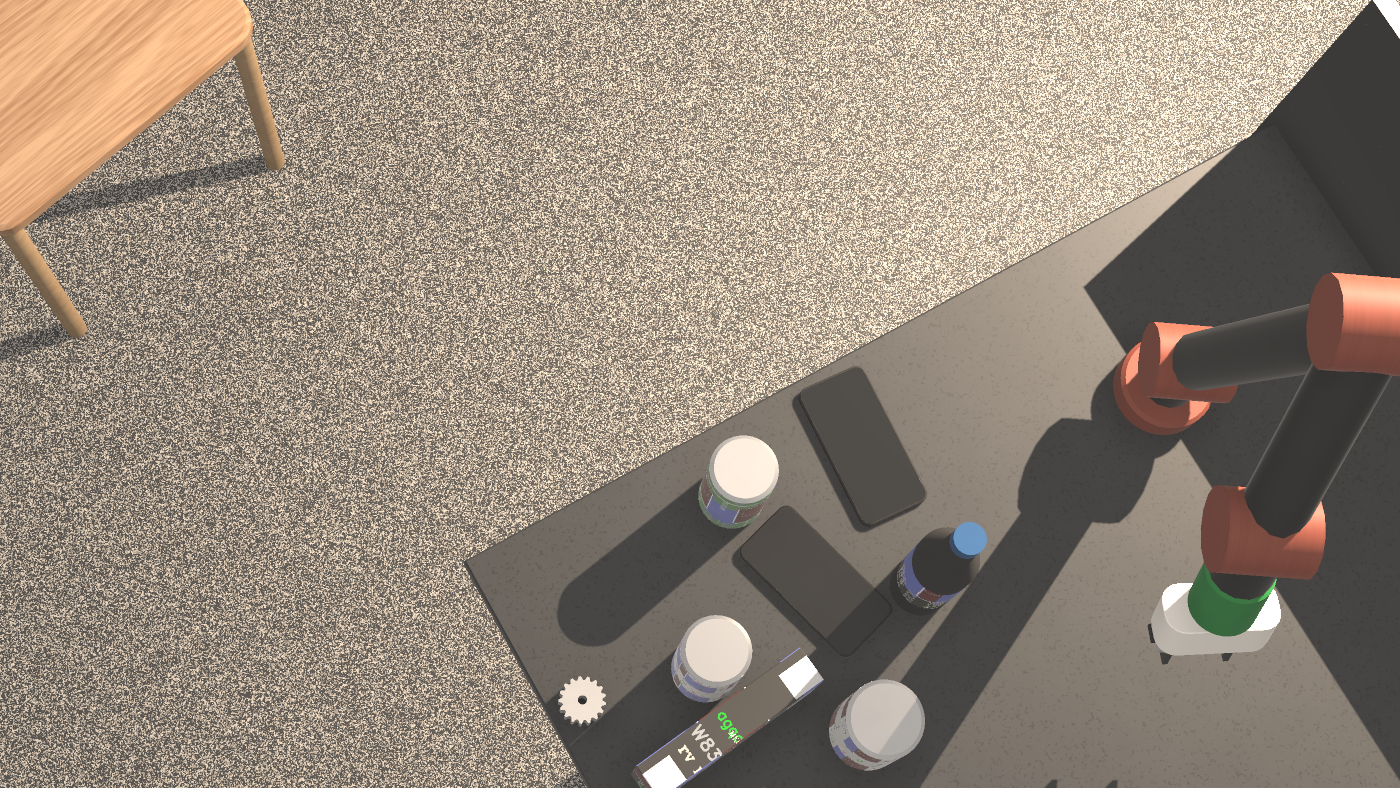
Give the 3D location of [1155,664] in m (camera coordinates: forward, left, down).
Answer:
(2.033, -0.453, 0.269)

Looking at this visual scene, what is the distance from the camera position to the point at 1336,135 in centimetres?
210.9

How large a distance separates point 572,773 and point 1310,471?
1468 mm

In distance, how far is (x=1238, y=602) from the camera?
176.3cm

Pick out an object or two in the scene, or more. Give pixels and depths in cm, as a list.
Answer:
- phone (862, 446): 205.7 cm

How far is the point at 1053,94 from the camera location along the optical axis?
320.4 cm

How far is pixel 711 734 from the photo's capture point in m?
1.89

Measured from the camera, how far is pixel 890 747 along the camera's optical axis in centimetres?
187.6

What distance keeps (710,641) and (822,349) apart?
1.23 meters

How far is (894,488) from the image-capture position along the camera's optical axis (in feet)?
6.72

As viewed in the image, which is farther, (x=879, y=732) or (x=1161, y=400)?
(x=1161, y=400)

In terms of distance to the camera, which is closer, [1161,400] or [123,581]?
[1161,400]

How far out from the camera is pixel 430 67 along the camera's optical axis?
312.1 centimetres

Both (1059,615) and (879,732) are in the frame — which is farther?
(1059,615)

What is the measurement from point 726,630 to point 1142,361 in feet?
1.67

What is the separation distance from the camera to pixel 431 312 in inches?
118.72

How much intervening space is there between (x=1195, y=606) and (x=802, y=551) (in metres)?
0.40

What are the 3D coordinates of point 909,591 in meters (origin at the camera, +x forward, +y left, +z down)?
(1.960, -0.201, 0.189)
